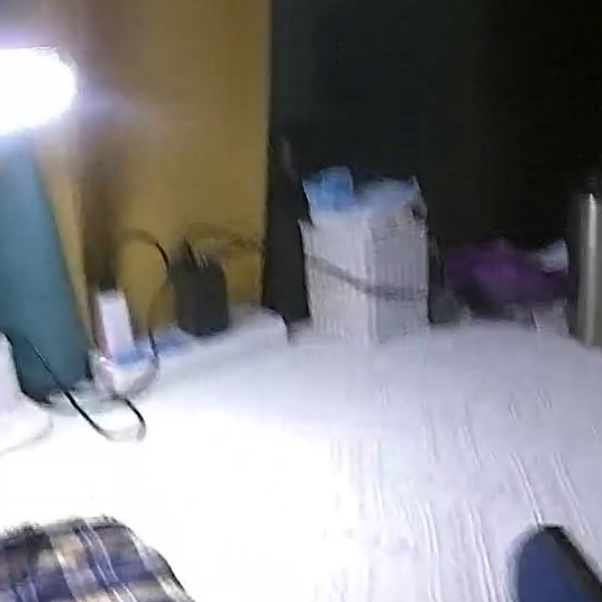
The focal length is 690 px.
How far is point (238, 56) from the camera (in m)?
0.58
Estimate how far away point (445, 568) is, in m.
0.38
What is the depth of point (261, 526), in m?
0.43
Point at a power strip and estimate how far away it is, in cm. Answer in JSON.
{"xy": [254, 327], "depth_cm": 68.3}
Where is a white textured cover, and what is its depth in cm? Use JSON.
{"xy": [341, 504], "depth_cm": 44.9}
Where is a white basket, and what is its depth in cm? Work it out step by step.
Pixel: (366, 276)
Endpoints: (362, 220), (373, 343)
Apparent size = √((373 - 362)² + (343 - 220)²) = 123 px
True size ≈ 12.0 cm
Distance = focal length × true size / apparent size = 690 × 12.0 / 123 = 67.3 cm
